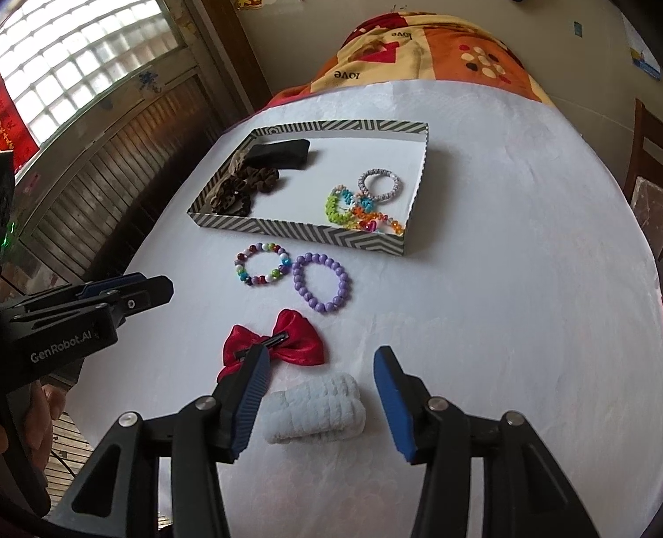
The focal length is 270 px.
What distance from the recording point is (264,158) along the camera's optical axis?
1.361ft

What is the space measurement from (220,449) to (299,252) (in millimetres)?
269

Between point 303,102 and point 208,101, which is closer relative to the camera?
point 303,102

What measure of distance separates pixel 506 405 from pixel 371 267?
0.194 meters

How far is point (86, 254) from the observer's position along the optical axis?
394mm

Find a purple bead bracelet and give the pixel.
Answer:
(324, 286)

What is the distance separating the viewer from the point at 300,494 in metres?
0.168

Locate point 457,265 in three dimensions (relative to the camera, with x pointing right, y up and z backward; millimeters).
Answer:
(132, 5, -263)

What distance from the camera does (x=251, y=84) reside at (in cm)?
73.0

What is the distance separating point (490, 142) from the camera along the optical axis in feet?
1.165

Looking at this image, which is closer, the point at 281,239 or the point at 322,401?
the point at 322,401

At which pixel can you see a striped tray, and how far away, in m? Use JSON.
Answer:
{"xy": [286, 227], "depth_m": 0.313}

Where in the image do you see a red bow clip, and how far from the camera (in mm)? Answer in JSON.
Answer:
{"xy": [282, 341], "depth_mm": 242}

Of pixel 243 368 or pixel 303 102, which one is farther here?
pixel 303 102

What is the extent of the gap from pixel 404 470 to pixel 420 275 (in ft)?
0.608

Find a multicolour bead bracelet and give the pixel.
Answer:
(262, 265)

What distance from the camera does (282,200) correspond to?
0.381 metres

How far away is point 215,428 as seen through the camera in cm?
6.5

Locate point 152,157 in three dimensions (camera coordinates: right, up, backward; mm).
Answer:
(-433, 282, -519)

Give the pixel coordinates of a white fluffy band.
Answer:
[314,408]

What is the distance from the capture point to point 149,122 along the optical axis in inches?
18.81

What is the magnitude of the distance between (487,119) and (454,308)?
1.178ft
